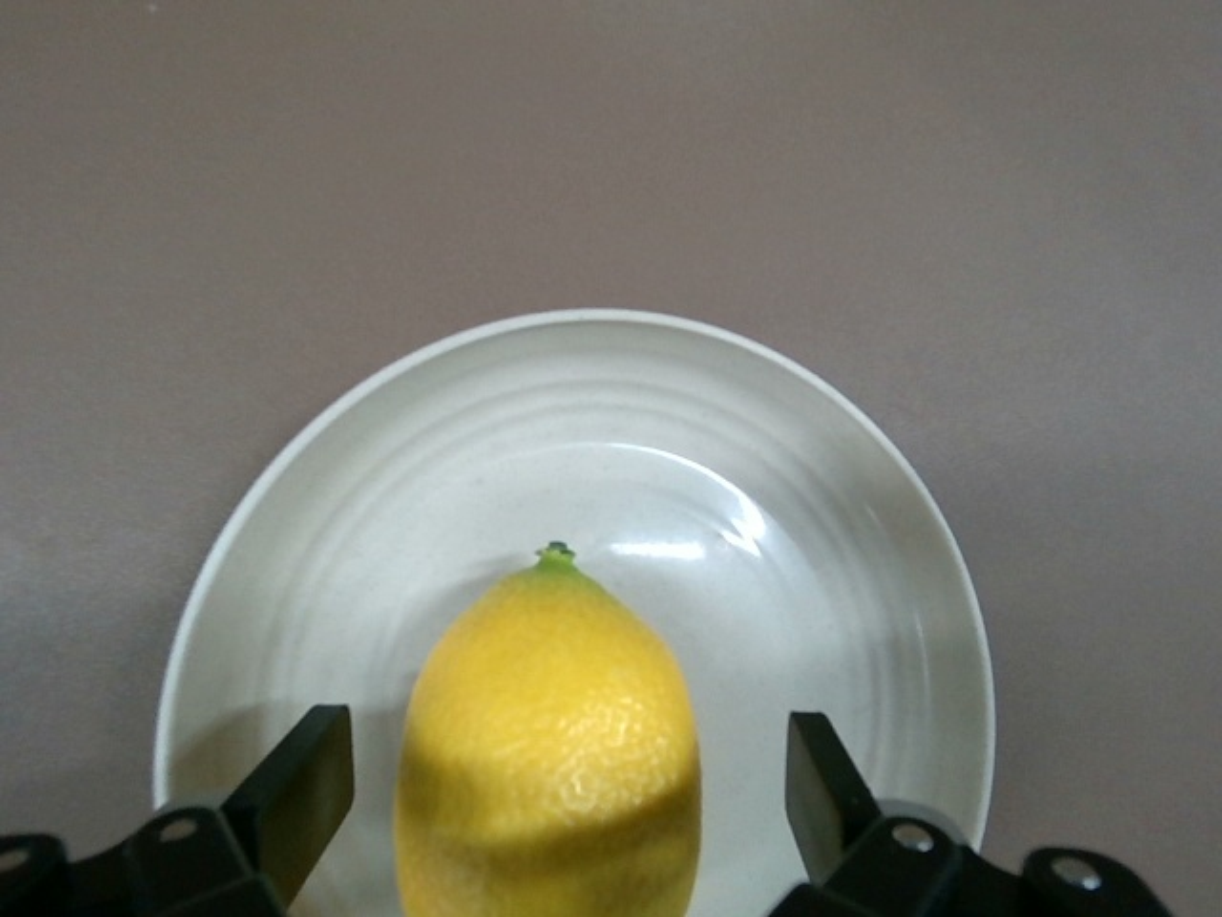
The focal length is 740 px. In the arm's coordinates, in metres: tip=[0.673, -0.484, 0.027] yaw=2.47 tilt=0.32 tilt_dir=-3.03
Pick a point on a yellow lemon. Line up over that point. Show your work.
Yellow lemon: pixel (550, 757)
Spot straight below the gripper: (570, 746)
Error right in the image ≈ -0.010 m
Error up in the image ≈ 0.006 m
Image right, in the arm's axes = (cos(yaw), sin(yaw)) = (cos(2.47), sin(2.47)) = (-0.783, 0.622)
Image up, in the arm's axes = (-sin(yaw), cos(yaw)) = (-0.622, -0.783)
Move = error right * image right + error up * image up = -0.010 * (-0.783, 0.622) + 0.006 * (-0.622, -0.783) = (0.004, -0.011) m
Goal = tip + move = (0.673, -0.484) + (0.004, -0.011) = (0.677, -0.495) m
Distance to move = sqrt(0.004^2 + (-0.011)^2) = 0.012 m
Lined up before the move (within 0.02 m)? 0.012 < 0.02, so yes
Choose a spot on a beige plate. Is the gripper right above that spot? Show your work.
Beige plate: pixel (879, 575)
Spot straight below the gripper: (570, 746)
Error right in the image ≈ 0.085 m
Error up in the image ≈ 0.036 m
Image right, in the arm's axes = (cos(yaw), sin(yaw)) = (cos(2.47), sin(2.47)) = (-0.783, 0.622)
Image up, in the arm's axes = (-sin(yaw), cos(yaw)) = (-0.622, -0.783)
Move = error right * image right + error up * image up = 0.085 * (-0.783, 0.622) + 0.036 * (-0.622, -0.783) = (-0.089, 0.025) m
Goal = tip + move = (0.673, -0.484) + (-0.089, 0.025) = (0.584, -0.459) m
Distance to move = sqrt((-0.089)^2 + 0.025^2) = 0.092 m
Lined up (within 0.02 m)? 0.092 >= 0.02, so no
